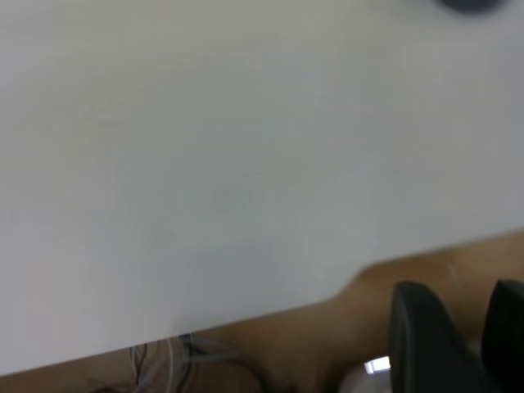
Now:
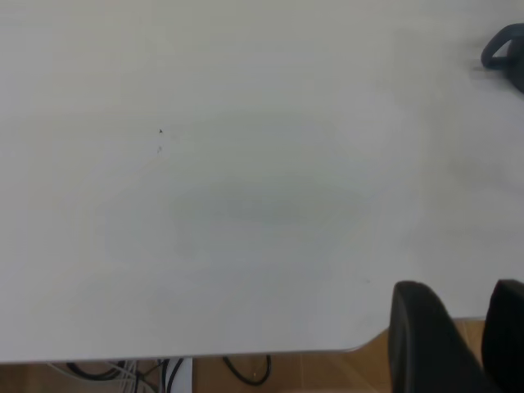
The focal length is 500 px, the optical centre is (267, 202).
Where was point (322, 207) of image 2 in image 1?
[281, 172]
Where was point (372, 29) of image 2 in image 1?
out of view
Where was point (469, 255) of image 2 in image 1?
[421, 194]
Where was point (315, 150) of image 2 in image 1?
[265, 114]
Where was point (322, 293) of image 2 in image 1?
[294, 255]
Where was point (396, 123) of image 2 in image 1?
[339, 70]
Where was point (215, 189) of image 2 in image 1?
[176, 173]
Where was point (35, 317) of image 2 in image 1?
[37, 327]
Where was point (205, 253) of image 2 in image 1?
[179, 238]
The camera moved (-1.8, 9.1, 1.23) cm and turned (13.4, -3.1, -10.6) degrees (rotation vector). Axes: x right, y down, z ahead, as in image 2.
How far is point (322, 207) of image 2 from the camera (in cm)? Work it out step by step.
In image 1: (281, 172)
Lens distortion: small
With the camera's turn undone = (281, 172) rotated by (-13.4, 3.1, 10.6) degrees = (303, 295)
Disparity in y = 295 - 207 = 88 px
Pixels from centre = 295 - 202 = 93 px
Depth = (focal length · move down - pixels from centre · move ahead) / disparity = (500 · 9.1 - 93 · 1.23) / 88 = (4550 - 114.39) / 88 = 4435.61 / 88 = 50.4 cm
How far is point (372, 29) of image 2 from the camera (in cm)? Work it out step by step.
In image 1: out of view, so can't triangulate
Depth ≈ 59.9 cm
